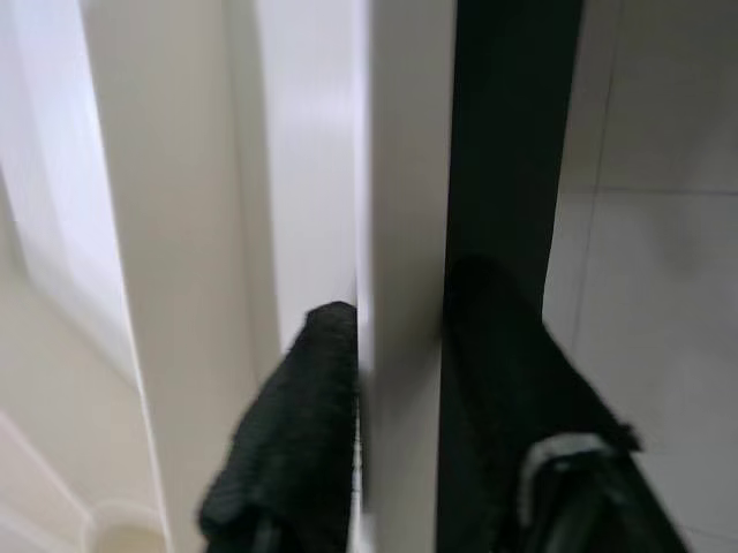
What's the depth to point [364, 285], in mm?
about 73 mm

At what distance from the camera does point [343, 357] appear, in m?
about 0.072 m

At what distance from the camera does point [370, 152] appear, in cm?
about 6.6 cm

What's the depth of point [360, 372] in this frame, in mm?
about 77 mm

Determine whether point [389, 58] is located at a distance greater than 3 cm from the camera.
yes

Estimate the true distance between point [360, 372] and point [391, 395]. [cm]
about 0.8 cm

